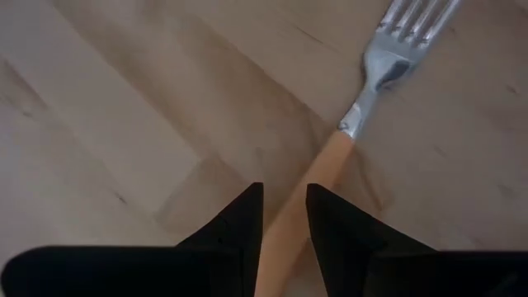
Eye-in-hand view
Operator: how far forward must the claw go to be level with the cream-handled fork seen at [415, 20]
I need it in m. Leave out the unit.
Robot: 0.040
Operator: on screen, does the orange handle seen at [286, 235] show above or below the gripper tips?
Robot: Below.
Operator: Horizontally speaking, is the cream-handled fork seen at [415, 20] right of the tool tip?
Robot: Yes.
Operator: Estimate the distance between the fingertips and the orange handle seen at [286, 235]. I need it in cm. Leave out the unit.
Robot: 2.3
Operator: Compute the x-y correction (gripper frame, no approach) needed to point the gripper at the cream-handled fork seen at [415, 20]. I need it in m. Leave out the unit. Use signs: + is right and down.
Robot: [0.059, -0.070]
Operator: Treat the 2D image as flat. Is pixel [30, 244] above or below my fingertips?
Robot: Below.
